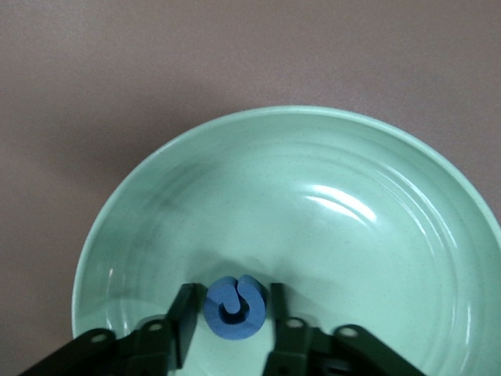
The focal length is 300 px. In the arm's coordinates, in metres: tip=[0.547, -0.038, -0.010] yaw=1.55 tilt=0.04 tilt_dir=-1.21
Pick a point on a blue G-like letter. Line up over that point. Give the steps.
Blue G-like letter: at (232, 309)
Spot straight below the gripper: (232, 299)
Offset right in the image ≈ 0.002 m
Offset up in the image ≈ 0.003 m
Image right, in the arm's axes = (cos(yaw), sin(yaw)) = (cos(1.55), sin(1.55)) = (0.021, 1.000)
Image up, in the arm's axes = (-sin(yaw), cos(yaw)) = (-1.000, 0.021)
Move = offset right * image right + offset up * image up = 0.002 * (0.021, 1.000) + 0.003 * (-1.000, 0.021) = (-0.003, 0.002) m
Target = tip + move = (0.547, -0.038) + (-0.003, 0.002) = (0.544, -0.036) m
Distance to move = sqrt((-0.003)^2 + 0.002^2) = 0.004 m
Already lined up (within 0.02 m)? 0.004 < 0.02, so yes
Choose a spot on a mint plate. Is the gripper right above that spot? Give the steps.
Mint plate: at (329, 204)
Spot straight below the gripper: (232, 299)
Offset right in the image ≈ 0.049 m
Offset up in the image ≈ 0.053 m
Image right, in the arm's axes = (cos(yaw), sin(yaw)) = (cos(1.55), sin(1.55)) = (0.021, 1.000)
Image up, in the arm's axes = (-sin(yaw), cos(yaw)) = (-1.000, 0.021)
Move = offset right * image right + offset up * image up = 0.049 * (0.021, 1.000) + 0.053 * (-1.000, 0.021) = (-0.052, 0.050) m
Target = tip + move = (0.547, -0.038) + (-0.052, 0.050) = (0.495, 0.012) m
Distance to move = sqrt((-0.052)^2 + 0.050^2) = 0.072 m
Lined up (within 0.02 m)? 0.072 >= 0.02, so no
